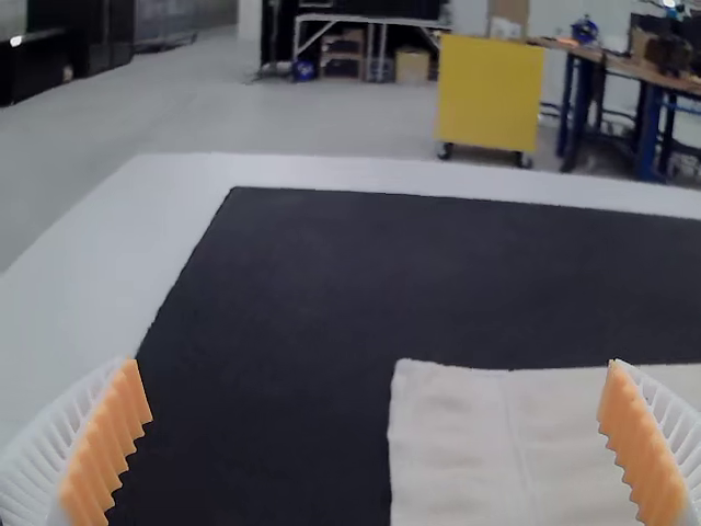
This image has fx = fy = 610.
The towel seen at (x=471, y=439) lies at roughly 41.2 cm from the camera.
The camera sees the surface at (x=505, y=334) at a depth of 55.0 cm.
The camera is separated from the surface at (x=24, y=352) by 46.7 cm.
